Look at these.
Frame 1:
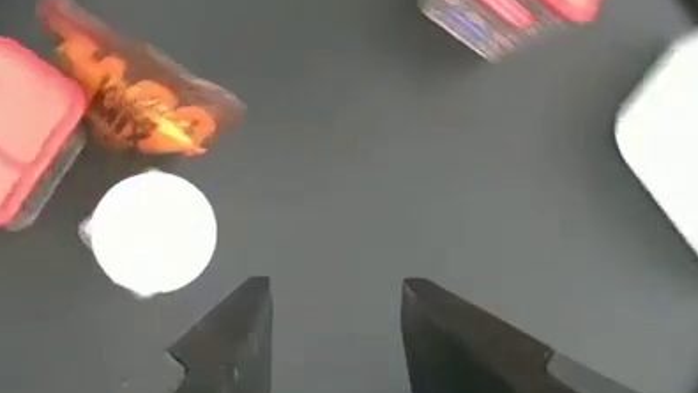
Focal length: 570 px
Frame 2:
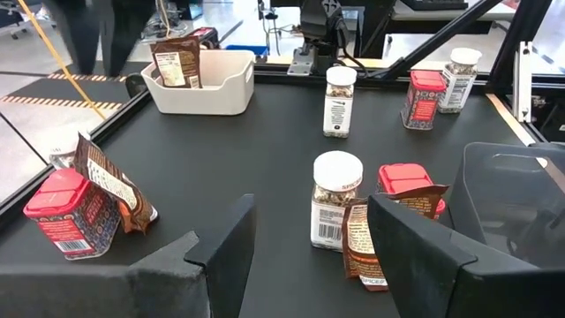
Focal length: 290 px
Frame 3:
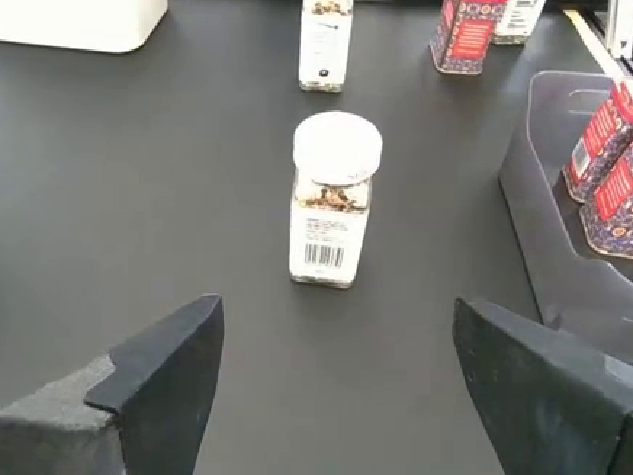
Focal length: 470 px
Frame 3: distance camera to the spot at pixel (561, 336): 8cm.
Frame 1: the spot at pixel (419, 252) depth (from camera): 38cm.
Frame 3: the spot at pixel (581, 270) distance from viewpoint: 27cm.
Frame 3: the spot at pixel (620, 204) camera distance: 32cm.
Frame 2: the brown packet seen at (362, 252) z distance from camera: 26cm.
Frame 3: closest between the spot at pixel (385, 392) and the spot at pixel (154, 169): The spot at pixel (385, 392).
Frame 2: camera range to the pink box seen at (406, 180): 28cm.
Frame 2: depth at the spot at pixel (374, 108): 56cm.
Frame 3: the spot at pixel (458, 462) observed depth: 25cm.
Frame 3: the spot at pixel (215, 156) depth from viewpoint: 38cm.
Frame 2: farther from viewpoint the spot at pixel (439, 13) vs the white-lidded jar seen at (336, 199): The spot at pixel (439, 13).
